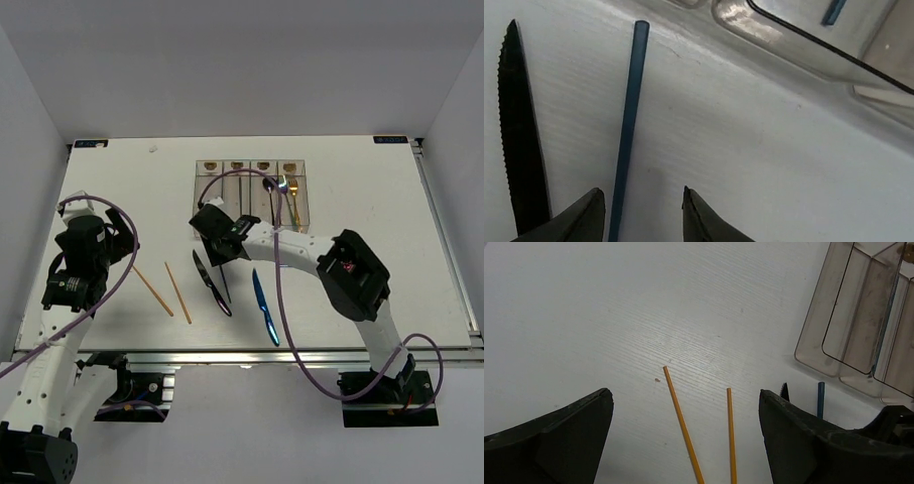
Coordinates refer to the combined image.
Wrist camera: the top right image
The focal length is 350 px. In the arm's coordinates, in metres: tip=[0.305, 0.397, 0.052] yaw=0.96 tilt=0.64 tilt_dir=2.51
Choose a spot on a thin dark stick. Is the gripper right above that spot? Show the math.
Thin dark stick: pixel (622, 172)
Going straight down, the gripper lands at: (644, 174)
Gap right in the image: about -0.012 m
Gap up in the image: about 0.001 m
Image right, in the arm's axes = (cos(yaw), sin(yaw)) = (cos(0.96), sin(0.96)) = (0.574, 0.819)
Image up, in the arm's axes = (-sin(yaw), cos(yaw)) = (-0.819, 0.574)
Move = gap right * image right + gap up * image up = -0.012 * (0.574, 0.819) + 0.001 * (-0.819, 0.574) = (-0.008, -0.009) m
New position = tip + move = (0.305, 0.397) + (-0.008, -0.009) = (0.297, 0.388) m
Length of the move = sqrt((-0.008)^2 + (-0.009)^2) = 0.012 m
Lined up (within 0.02 m)? 0.012 < 0.02, so yes
